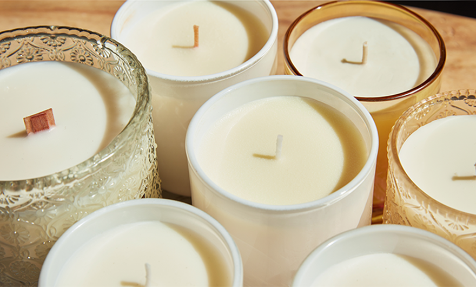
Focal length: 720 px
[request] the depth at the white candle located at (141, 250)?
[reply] 0.301 meters
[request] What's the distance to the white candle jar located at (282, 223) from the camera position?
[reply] 0.289 meters
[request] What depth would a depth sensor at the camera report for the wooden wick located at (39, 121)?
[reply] 0.320 meters
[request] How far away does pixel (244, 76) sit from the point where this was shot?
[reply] 0.350 meters
